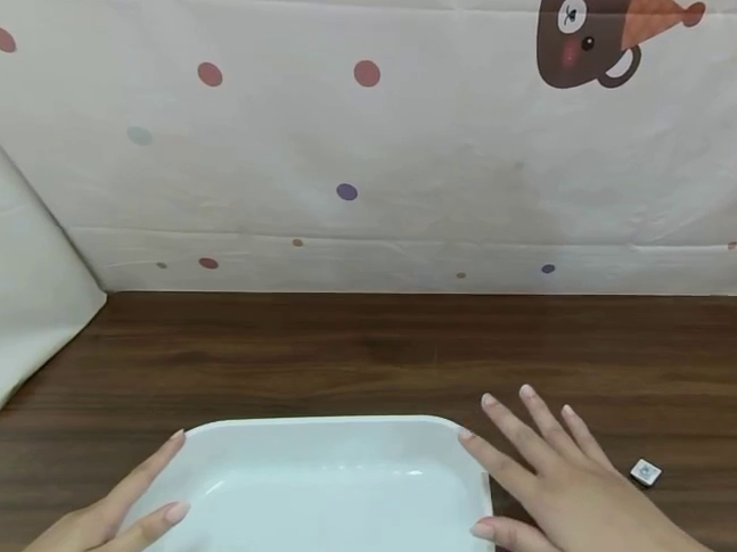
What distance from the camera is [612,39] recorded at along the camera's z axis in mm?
354

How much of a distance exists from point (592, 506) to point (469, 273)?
1.089 feet

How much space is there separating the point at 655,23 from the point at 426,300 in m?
0.41

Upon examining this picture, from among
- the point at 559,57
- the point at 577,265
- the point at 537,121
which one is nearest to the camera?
the point at 559,57

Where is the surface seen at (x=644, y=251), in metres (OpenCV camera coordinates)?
(0.294, -0.027, 0.520)

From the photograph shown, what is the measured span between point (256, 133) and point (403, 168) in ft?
0.42

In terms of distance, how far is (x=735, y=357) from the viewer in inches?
20.04

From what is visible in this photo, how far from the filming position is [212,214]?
557 mm

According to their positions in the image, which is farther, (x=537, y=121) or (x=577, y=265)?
(x=577, y=265)

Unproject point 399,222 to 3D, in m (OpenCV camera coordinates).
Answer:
(0.032, -0.061, 0.539)

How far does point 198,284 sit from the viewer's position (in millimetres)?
663

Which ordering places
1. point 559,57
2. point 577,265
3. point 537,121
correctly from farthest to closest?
point 577,265
point 537,121
point 559,57

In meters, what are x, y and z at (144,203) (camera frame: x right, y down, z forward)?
(-0.211, -0.080, 0.556)

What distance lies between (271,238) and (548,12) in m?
0.36

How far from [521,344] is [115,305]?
467mm

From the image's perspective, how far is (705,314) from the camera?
0.57 metres

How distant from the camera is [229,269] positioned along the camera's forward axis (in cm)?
63.7

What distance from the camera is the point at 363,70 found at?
1.301 feet

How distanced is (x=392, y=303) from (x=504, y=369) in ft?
0.56

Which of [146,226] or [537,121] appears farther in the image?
[146,226]

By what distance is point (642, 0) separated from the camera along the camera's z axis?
1.089 ft

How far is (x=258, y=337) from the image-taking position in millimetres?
613

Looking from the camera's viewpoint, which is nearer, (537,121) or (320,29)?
(320,29)
